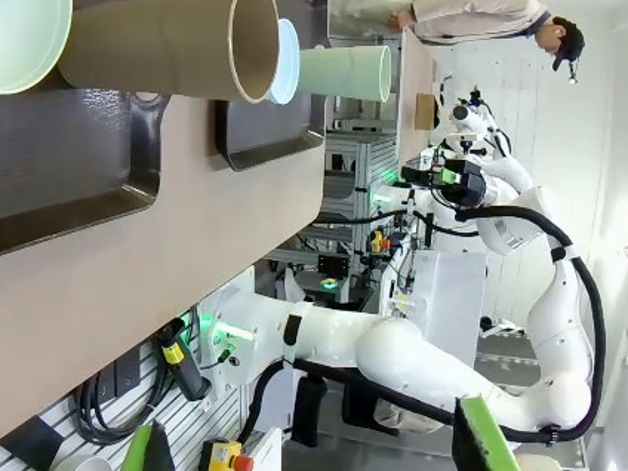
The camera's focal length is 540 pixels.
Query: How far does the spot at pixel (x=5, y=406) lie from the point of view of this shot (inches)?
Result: 15.2 in
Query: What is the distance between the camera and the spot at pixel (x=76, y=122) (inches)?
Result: 17.0 in
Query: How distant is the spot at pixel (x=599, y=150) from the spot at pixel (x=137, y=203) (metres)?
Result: 5.140 m
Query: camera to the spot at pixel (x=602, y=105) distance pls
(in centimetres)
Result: 454.0 cm
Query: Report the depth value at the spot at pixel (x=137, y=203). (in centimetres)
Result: 50.5 cm
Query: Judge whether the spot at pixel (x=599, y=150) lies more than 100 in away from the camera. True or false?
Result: true
